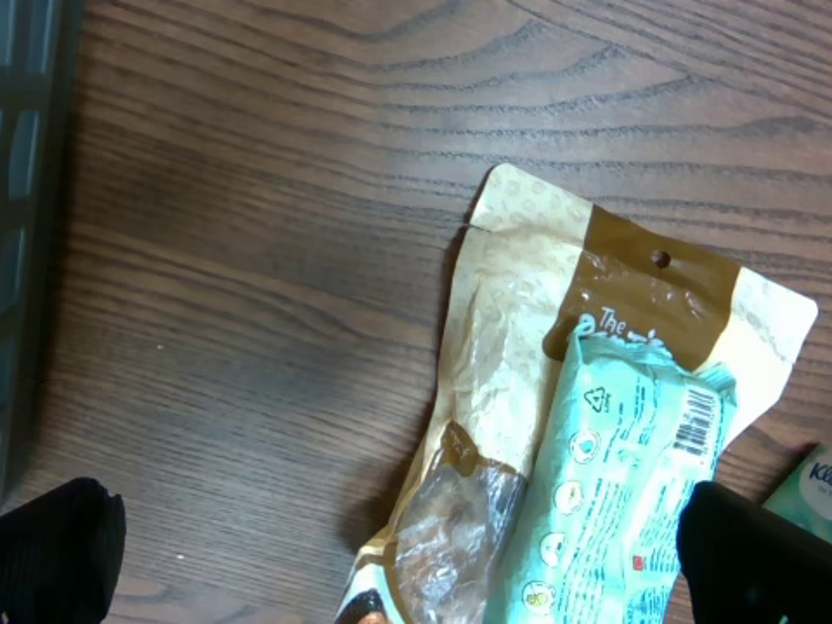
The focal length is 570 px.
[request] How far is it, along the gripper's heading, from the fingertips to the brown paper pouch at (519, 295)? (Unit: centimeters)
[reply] Looks like 12.3 cm.
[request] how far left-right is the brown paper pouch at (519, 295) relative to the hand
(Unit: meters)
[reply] 0.052 m right, more or less.
